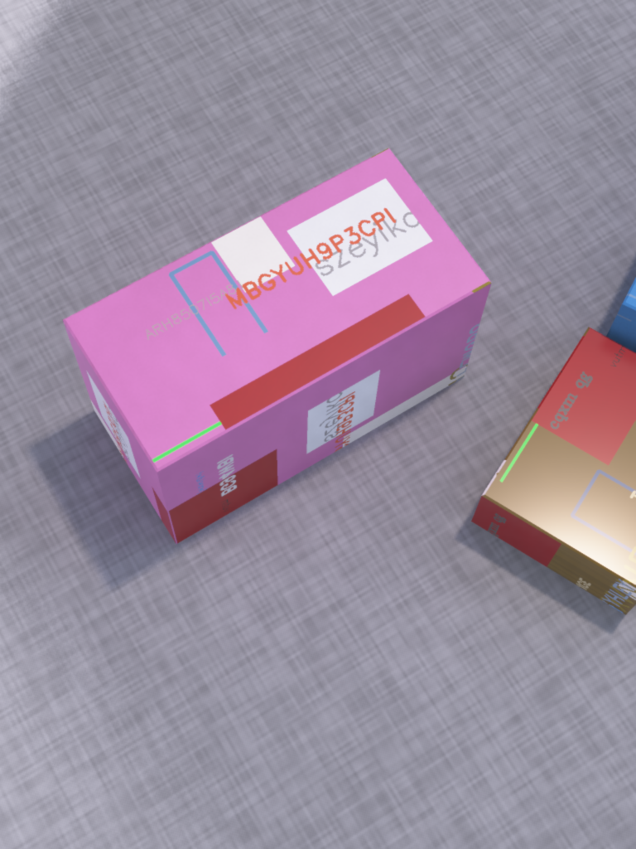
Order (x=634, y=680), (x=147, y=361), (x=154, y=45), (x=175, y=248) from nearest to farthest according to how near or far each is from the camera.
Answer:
(x=147, y=361), (x=634, y=680), (x=175, y=248), (x=154, y=45)

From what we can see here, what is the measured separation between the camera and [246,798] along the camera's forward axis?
468mm

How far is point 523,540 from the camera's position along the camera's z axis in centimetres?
49.3

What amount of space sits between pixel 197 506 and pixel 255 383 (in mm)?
62

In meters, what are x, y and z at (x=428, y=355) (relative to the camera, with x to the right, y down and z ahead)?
(0.041, -0.026, 0.486)

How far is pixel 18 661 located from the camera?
48.6cm

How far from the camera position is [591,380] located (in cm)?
49.9

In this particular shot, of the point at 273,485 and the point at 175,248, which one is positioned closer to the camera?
the point at 273,485

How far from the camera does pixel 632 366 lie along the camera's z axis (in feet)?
1.65

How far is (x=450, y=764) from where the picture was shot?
47.4cm

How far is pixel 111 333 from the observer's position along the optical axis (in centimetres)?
44.8

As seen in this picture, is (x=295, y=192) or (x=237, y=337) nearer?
(x=237, y=337)

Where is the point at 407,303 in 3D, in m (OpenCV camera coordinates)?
(0.031, -0.042, 0.455)

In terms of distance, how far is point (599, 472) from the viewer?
19.09 inches

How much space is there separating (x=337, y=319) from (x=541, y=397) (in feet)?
0.39

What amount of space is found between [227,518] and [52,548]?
0.222ft

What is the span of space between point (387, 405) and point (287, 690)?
114 millimetres

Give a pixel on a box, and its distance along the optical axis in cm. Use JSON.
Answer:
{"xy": [280, 342], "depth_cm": 44.8}
